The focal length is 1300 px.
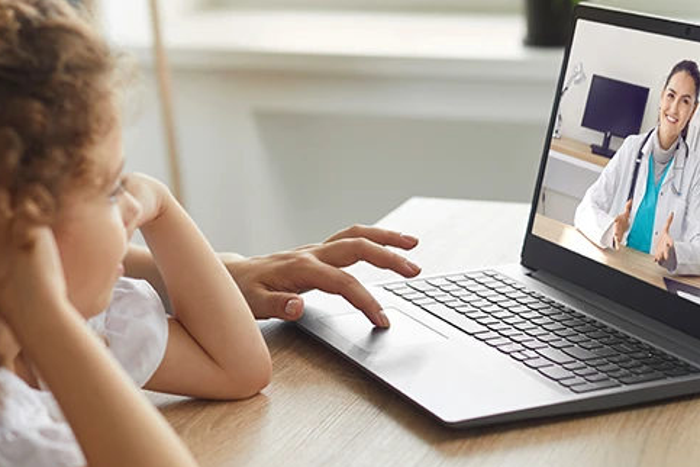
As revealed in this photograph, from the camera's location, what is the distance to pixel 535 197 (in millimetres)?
1165

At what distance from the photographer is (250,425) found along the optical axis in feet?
2.81

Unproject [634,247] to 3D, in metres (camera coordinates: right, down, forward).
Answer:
(0.22, 0.01, 1.00)

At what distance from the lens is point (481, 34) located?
2207 mm

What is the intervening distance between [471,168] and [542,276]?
1.10 meters

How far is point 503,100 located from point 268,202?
50cm

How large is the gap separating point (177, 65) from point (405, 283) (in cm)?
117

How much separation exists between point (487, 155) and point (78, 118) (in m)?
1.62

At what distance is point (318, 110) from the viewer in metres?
2.17

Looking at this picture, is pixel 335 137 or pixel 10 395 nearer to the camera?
pixel 10 395

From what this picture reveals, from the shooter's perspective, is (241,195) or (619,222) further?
(241,195)

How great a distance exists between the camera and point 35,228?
613mm

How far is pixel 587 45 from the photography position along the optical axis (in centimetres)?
109

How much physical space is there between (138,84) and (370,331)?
365 mm

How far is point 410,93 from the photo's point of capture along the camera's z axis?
2.09 metres

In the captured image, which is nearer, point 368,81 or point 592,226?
point 592,226

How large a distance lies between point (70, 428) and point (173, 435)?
0.05 metres

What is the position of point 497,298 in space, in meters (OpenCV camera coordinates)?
(0.12, 0.05, 1.08)

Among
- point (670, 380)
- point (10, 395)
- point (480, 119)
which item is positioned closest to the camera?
point (10, 395)

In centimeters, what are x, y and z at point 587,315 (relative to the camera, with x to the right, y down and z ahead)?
(19, 6, 102)

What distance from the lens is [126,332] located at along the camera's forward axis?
880 mm

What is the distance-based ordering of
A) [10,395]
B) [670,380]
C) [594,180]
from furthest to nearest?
1. [594,180]
2. [670,380]
3. [10,395]

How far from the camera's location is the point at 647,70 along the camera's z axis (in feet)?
3.31
